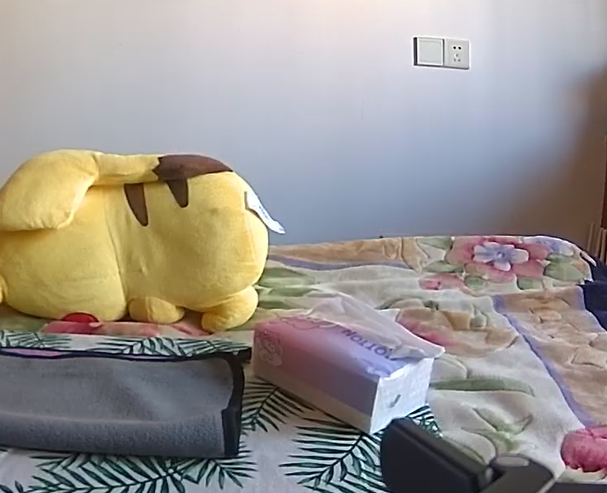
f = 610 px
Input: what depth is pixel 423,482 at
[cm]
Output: 10
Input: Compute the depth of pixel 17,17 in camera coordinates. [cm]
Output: 162
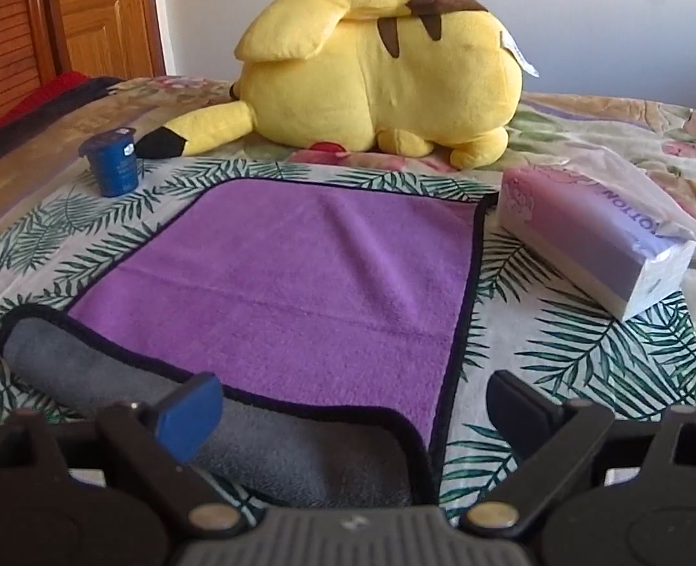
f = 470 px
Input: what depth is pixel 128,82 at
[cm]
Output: 90
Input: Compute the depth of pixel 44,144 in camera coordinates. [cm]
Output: 64
